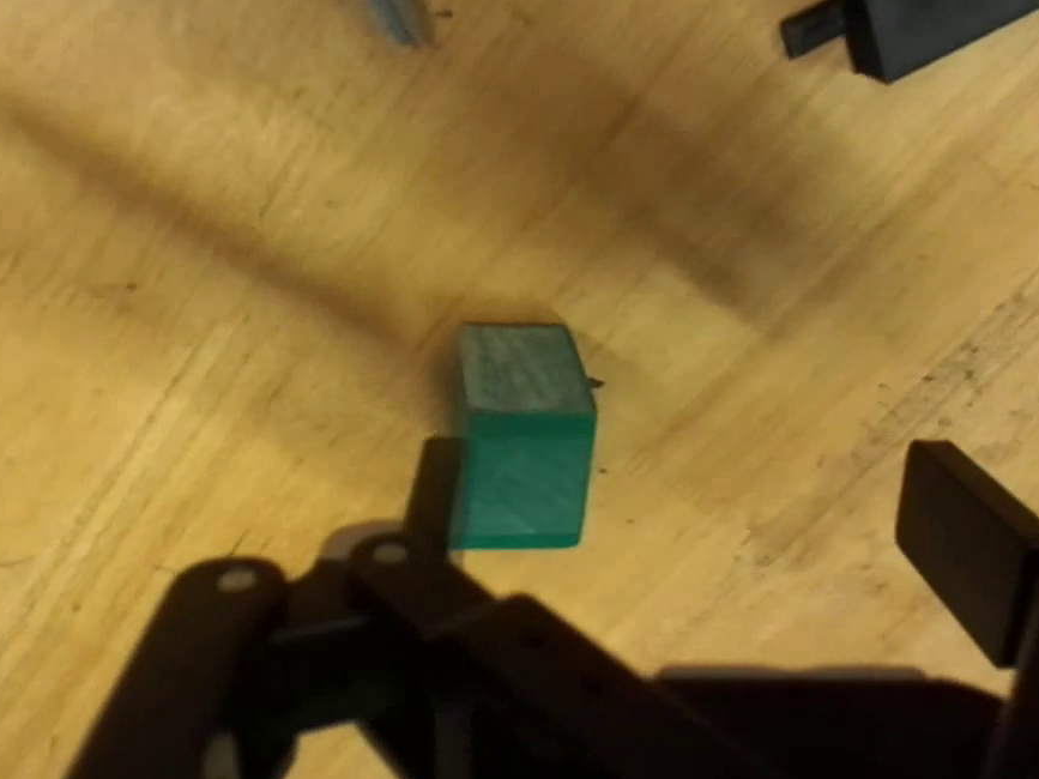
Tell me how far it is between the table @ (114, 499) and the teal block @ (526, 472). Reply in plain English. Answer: The distance is about 10.8 centimeters.
